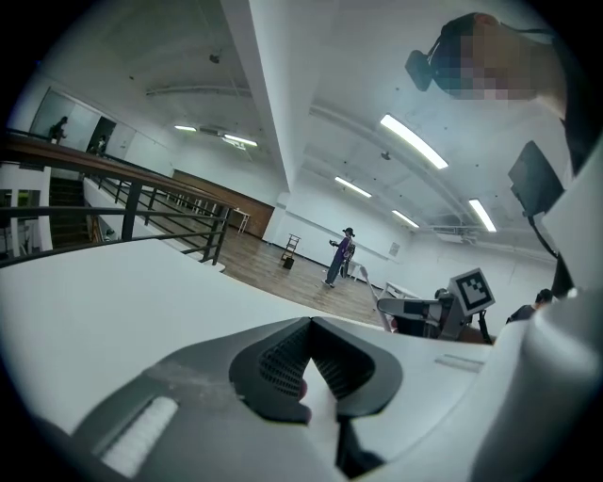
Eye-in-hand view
From the viewpoint of this photo, the point at x=353, y=247 is 3.42 m away.
The point at x=407, y=173 appears at a camera distance of 2.96 m.
Relative to the point at x=321, y=152, the point at x=413, y=292 is further back by 0.68 m.
Of the point at x=249, y=212 and the point at x=326, y=296, the lower depth value goes to the point at x=326, y=296.
The camera depth at the point at x=220, y=163 is 4.64 m.
The segment joining the point at x=353, y=247 and the point at x=413, y=292 has a length of 3.48 m.
